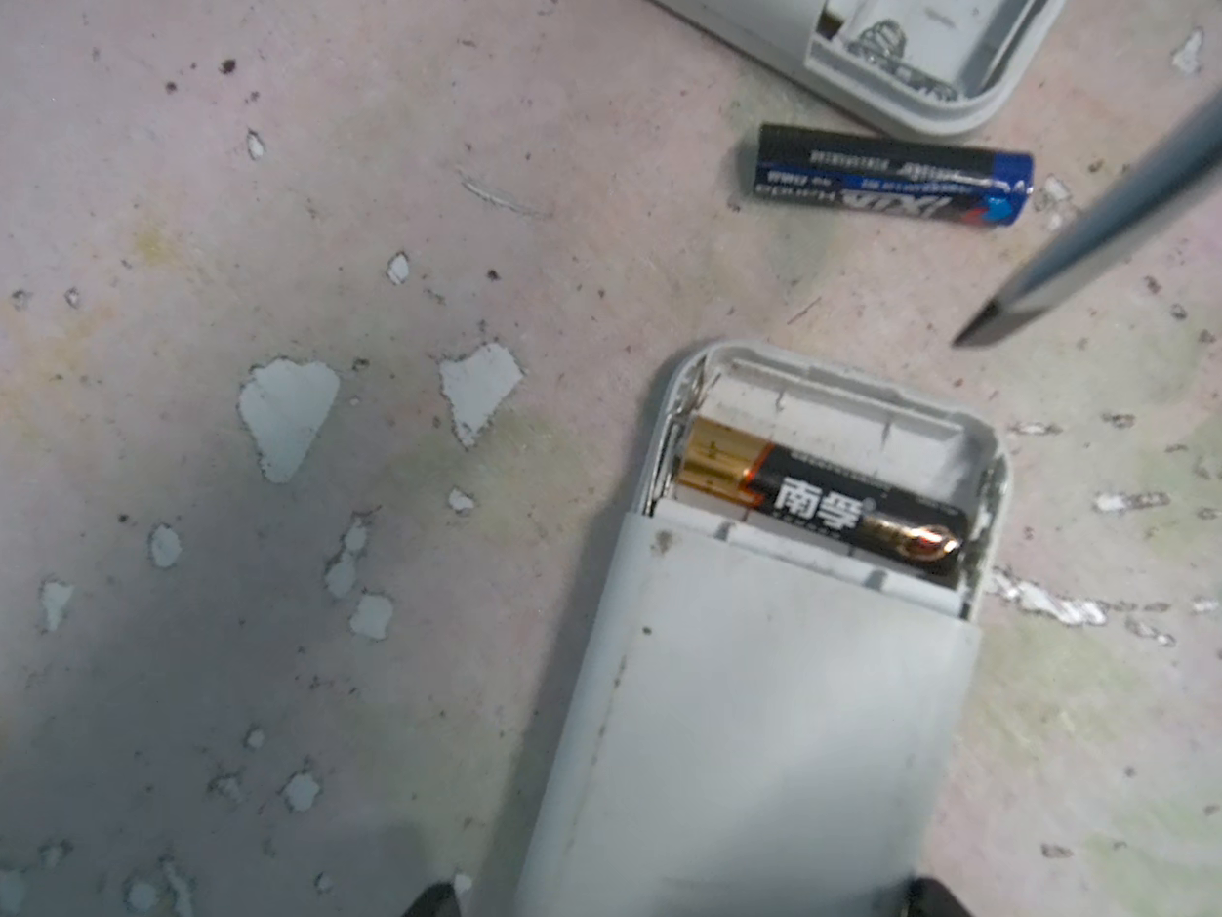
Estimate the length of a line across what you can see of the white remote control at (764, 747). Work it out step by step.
Real size ~ 5.3 cm
Opposite edges: (574, 689), (934, 799)
Apparent size = sqrt((934 - 574)**2 + (799 - 689)**2) = 376 px
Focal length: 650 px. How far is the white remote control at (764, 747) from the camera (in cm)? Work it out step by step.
Depth = focal length * real size / apparent size = 650 * 5.3 / 376 = 9.2 cm
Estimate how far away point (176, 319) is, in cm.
12.1
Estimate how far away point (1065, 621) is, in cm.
10.5
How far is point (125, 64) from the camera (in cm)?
12.4
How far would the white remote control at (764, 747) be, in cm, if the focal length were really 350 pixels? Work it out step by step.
Depth = focal length * real size / apparent size = 350 * 5.3 / 376 = 4.9 cm
